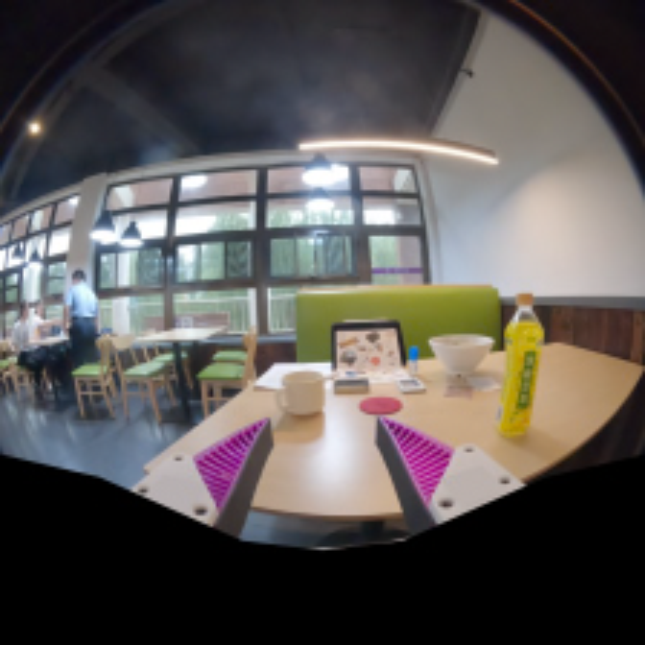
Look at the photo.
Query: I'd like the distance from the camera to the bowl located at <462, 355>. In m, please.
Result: approx. 0.57 m
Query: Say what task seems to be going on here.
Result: Possibly placing the mug on the coaster
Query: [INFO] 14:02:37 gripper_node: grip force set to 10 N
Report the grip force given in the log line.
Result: The grip force was set to 10 N.
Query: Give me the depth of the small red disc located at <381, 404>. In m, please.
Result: approx. 0.50 m
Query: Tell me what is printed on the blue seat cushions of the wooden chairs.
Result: The seat cushions on the wooden chairs are green, not blue, and no print can be made out on them.
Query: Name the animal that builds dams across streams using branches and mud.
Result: The beaver
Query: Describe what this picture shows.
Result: A two-jawed gripper with purple ribbed pads reaches over a wooden table holding a mug, a red coaster, a bowl and a yellow bottle, in a restaurant-like room with large windows and people in the background.
